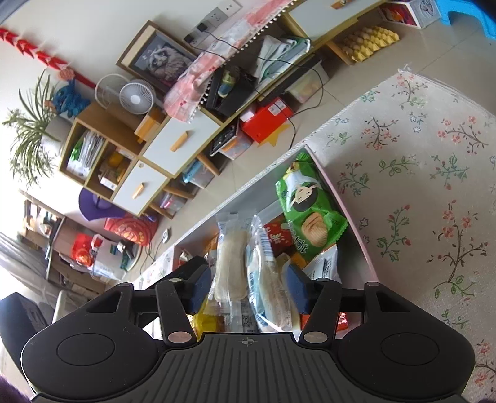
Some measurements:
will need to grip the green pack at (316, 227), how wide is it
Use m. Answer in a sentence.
A gripper closing on the green pack at (316, 227) needs an opening of about 0.046 meters.
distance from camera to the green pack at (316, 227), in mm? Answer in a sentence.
The camera is separated from the green pack at (316, 227) by 195 millimeters.
